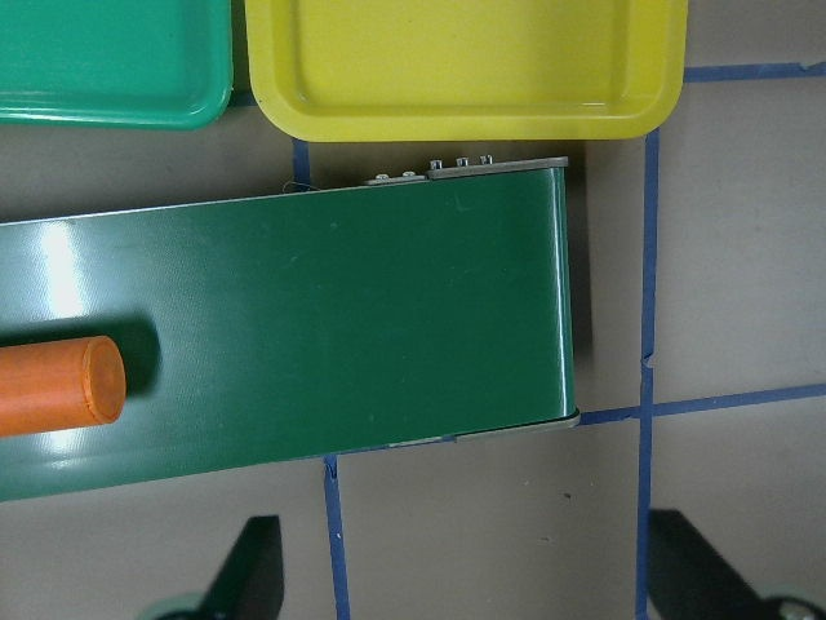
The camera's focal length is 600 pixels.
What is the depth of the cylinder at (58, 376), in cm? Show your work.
True size ~ 4.4 cm
Endpoints: (54, 341), (65, 428)
Size in the image = sqrt((65 - 54)**2 + (428 - 341)**2) = 88 px
Distance from the camera = focal length * true size / size in the image = 600 * 4.4 / 88 = 30.0 cm
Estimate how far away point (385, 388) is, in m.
0.346
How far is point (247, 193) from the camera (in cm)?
38.2
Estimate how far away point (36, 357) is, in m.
0.297
